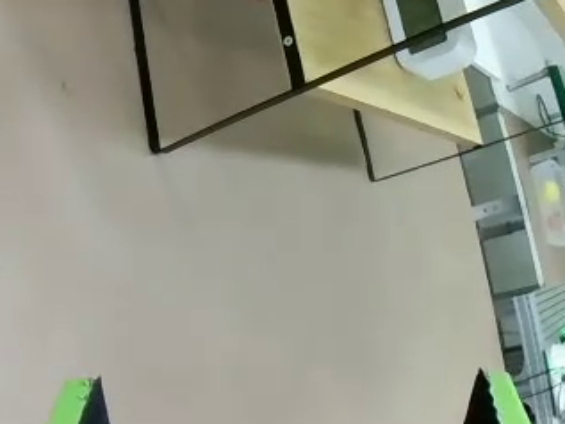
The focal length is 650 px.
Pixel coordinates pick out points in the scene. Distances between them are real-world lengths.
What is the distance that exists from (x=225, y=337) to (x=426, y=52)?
1.056ft

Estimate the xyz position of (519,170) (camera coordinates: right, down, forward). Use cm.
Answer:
(75.2, -13.1, 195.7)

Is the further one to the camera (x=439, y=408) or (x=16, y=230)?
(x=439, y=408)

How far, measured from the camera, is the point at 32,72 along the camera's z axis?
0.458 m

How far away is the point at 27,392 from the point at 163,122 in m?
0.271

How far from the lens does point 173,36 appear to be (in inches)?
23.86

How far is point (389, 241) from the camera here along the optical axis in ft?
2.828

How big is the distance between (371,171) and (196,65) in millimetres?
330

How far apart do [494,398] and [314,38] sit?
397 millimetres

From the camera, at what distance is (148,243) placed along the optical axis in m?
0.515

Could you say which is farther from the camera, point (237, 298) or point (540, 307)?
point (540, 307)

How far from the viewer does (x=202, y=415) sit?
513 millimetres

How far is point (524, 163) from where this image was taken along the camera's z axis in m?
2.009

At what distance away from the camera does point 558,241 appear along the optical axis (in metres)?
2.160

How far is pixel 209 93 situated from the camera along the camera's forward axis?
628 millimetres

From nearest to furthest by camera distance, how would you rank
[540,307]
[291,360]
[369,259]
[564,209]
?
1. [291,360]
2. [369,259]
3. [540,307]
4. [564,209]

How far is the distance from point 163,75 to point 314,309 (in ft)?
0.951

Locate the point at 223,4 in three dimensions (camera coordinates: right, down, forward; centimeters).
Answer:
(-6.3, -22.9, 68.7)

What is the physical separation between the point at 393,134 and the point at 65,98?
59.1 centimetres

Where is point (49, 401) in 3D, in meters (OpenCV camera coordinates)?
(-0.155, 0.128, 0.402)

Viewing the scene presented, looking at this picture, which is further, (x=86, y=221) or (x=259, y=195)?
(x=259, y=195)

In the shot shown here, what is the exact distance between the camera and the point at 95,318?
45.3cm

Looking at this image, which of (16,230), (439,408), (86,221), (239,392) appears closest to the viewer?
(16,230)
